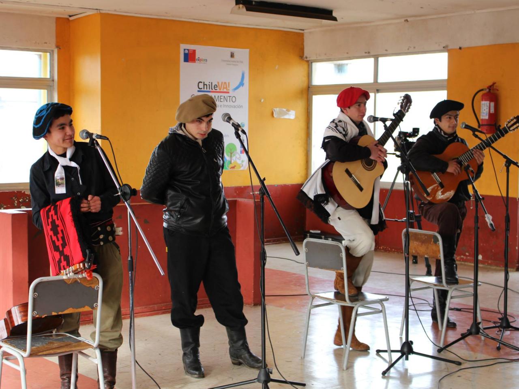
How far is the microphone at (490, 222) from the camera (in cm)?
498.4
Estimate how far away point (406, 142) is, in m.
5.344
